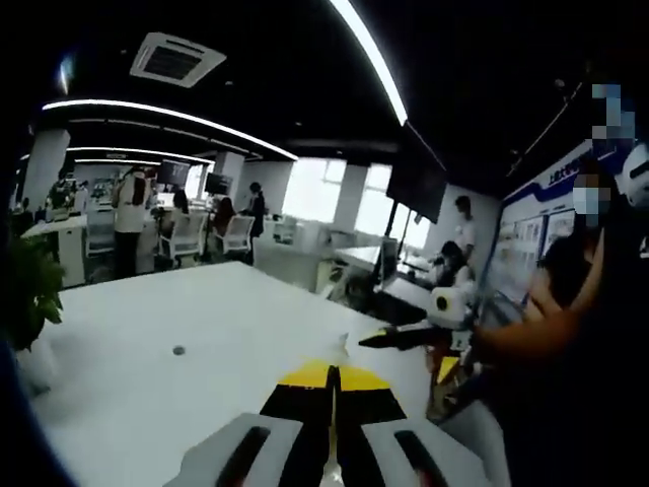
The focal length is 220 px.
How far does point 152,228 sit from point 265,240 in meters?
2.210

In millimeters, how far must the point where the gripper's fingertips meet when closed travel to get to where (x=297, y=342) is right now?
545

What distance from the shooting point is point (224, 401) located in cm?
33.4

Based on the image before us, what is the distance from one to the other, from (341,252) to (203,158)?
5720mm

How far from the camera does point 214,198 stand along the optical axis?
307.7 centimetres

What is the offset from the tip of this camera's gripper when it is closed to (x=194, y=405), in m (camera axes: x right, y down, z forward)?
(-0.278, 0.232, 0.164)

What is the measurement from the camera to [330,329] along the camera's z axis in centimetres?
74.9

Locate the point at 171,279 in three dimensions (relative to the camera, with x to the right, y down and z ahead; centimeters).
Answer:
(-72.1, 7.0, 74.7)

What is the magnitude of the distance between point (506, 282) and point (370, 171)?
3.699 metres

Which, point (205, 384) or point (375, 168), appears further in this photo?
point (375, 168)

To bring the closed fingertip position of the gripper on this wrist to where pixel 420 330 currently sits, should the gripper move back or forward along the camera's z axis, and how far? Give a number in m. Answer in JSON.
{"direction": "forward", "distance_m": 0.201}

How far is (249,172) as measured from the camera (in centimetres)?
580.4

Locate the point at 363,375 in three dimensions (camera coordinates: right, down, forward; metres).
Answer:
(0.014, 0.054, 0.094)

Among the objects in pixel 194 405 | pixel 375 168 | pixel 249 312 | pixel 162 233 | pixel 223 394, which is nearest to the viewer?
pixel 194 405

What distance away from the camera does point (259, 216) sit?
3314 millimetres

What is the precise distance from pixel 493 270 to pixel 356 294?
8.030ft

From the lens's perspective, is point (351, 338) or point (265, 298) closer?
point (351, 338)

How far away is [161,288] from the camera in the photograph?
0.648m

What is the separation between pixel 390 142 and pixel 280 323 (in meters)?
3.985

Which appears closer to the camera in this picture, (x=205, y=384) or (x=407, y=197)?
(x=205, y=384)

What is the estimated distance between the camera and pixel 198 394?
321mm

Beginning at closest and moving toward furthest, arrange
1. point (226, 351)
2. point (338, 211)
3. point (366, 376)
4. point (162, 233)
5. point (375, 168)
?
point (366, 376) < point (226, 351) < point (162, 233) < point (375, 168) < point (338, 211)

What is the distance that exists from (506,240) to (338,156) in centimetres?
412.9

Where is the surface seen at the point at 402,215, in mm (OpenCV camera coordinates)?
(1390, -994, 4236)

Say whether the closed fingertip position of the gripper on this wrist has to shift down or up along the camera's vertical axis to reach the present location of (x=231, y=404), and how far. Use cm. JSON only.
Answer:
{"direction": "down", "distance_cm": 23.7}

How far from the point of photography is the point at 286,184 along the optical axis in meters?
5.398

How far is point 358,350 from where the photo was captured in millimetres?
652
